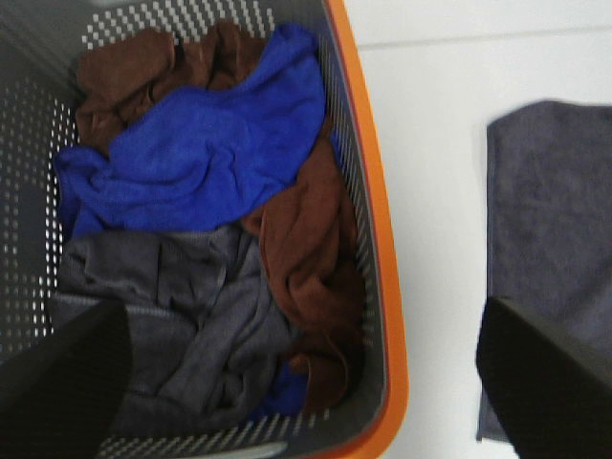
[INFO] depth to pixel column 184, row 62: 0.44 m
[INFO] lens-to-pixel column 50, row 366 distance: 0.09 m
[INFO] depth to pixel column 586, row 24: 0.50 m
